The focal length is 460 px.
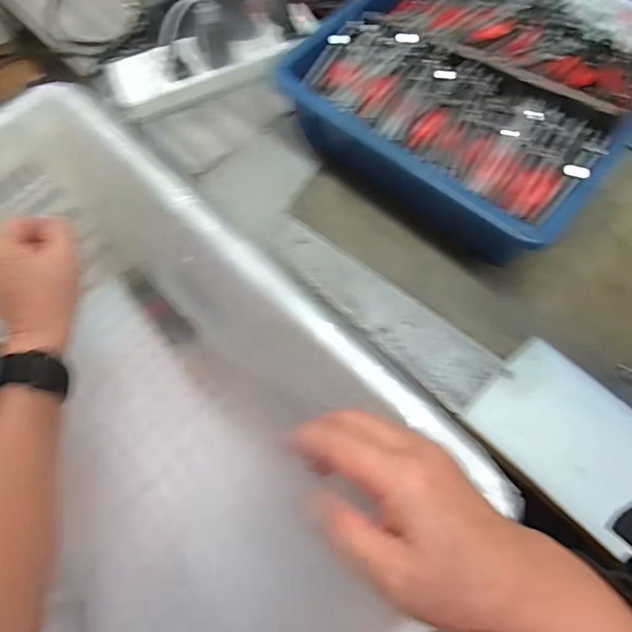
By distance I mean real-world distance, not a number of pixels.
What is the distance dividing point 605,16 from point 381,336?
19.29 inches

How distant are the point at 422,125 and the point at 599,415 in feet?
0.899

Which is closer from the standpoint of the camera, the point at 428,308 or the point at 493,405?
the point at 493,405

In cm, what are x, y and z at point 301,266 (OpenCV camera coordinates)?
(-1.3, -4.6, 41.7)

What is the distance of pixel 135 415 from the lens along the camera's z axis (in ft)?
1.736

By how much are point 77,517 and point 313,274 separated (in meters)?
0.348

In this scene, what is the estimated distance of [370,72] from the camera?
417 millimetres

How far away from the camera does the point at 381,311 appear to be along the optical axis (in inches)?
15.84

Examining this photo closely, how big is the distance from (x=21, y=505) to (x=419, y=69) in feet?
1.459

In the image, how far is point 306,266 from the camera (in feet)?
1.371

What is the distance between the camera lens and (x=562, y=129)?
1.201 feet

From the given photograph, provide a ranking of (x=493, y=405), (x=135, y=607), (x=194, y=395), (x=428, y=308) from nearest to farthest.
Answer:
(x=493, y=405), (x=428, y=308), (x=135, y=607), (x=194, y=395)

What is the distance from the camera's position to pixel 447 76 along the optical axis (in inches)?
15.64

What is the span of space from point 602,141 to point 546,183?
56 millimetres

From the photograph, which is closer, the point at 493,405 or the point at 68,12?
the point at 493,405

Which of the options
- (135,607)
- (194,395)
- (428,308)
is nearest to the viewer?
(428,308)

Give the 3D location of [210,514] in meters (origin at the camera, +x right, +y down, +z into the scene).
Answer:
(-0.108, 0.200, 0.484)

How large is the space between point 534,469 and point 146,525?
1.227 ft

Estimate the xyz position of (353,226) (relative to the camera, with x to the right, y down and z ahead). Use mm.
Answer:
(36, -86, 436)

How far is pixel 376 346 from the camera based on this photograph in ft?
1.273

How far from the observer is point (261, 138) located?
46.8 centimetres

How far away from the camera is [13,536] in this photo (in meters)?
0.273

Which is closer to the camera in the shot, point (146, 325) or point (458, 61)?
point (458, 61)
